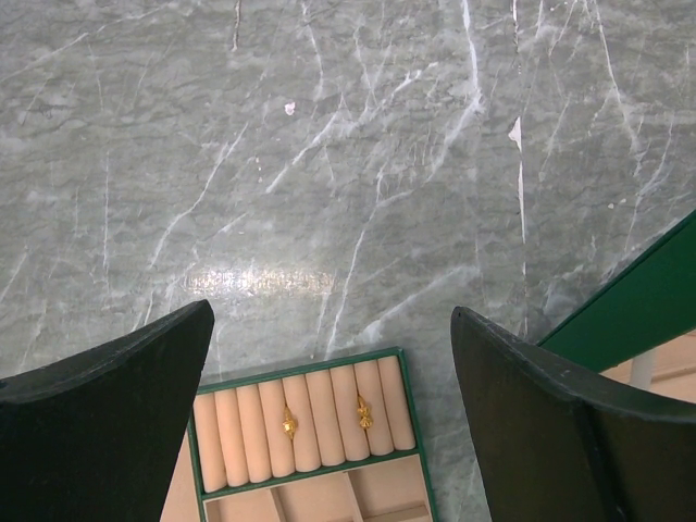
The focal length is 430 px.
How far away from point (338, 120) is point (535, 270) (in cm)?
18.8

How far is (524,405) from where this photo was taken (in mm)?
87

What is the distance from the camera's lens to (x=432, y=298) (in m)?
0.312

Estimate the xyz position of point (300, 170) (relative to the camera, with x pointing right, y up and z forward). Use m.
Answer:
(-0.035, 0.071, 0.324)

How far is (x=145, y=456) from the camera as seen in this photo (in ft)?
0.335

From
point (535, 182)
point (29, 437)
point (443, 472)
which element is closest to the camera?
point (29, 437)

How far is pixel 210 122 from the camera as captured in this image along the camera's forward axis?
32.8cm

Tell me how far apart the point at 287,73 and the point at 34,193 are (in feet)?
0.703

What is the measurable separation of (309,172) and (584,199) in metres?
0.211

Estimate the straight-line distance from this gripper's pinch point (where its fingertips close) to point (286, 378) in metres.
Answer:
0.153

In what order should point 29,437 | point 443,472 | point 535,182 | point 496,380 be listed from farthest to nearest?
point 535,182
point 443,472
point 496,380
point 29,437

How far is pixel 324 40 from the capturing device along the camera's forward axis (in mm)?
338

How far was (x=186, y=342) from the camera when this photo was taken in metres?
0.127

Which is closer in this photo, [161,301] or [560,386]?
[560,386]

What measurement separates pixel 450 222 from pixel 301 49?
18.1cm

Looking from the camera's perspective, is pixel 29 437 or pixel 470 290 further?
pixel 470 290

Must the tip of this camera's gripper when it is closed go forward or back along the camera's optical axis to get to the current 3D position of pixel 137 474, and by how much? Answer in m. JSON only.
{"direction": "back", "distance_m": 0.051}

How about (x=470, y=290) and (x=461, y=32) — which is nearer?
(x=470, y=290)

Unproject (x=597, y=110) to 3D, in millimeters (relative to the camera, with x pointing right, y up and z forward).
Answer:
(198, 121, 332)

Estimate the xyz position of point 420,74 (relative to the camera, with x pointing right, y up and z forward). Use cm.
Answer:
(5.8, 15.0, 33.5)

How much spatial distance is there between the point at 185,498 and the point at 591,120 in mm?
410

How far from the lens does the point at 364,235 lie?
12.52 inches

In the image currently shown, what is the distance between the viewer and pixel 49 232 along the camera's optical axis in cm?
31.6

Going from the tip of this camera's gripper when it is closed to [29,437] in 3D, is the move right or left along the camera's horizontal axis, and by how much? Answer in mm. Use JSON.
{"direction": "left", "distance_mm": 43}

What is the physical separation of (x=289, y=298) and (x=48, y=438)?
0.242m

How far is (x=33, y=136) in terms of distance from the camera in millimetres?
326

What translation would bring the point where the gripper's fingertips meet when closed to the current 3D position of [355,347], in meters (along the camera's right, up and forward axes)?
(0.012, -0.043, 0.158)
